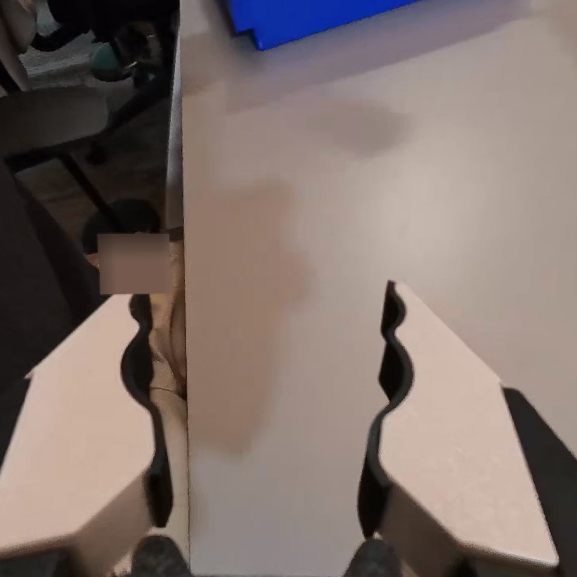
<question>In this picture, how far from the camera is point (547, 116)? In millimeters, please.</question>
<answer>About 351 millimeters from the camera.</answer>
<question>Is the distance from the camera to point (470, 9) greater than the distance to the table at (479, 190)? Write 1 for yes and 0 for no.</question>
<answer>1</answer>
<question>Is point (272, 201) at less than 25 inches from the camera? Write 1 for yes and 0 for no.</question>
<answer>1</answer>
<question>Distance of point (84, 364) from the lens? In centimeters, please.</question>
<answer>Looks like 9.0 centimeters.</answer>
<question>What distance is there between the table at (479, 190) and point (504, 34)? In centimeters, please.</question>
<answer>I'd say 18.1 centimeters.</answer>
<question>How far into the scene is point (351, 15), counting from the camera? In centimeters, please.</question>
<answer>Maybe 43.7 centimeters.</answer>
